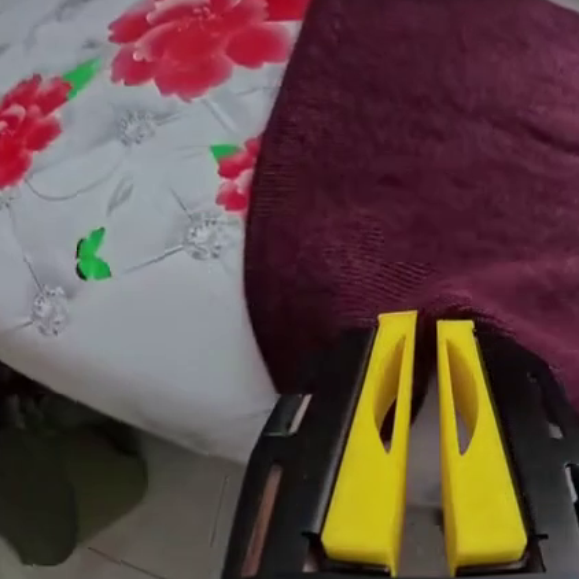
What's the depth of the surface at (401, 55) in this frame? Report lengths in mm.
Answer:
308
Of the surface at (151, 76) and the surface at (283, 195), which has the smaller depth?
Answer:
surface at (283, 195)
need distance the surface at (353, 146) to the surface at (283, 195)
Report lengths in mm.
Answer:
66
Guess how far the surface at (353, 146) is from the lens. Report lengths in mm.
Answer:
282
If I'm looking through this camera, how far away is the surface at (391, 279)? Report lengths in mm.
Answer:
241
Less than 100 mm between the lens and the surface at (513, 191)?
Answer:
no
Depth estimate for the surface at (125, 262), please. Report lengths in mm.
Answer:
283
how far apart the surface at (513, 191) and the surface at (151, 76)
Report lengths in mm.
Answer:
339
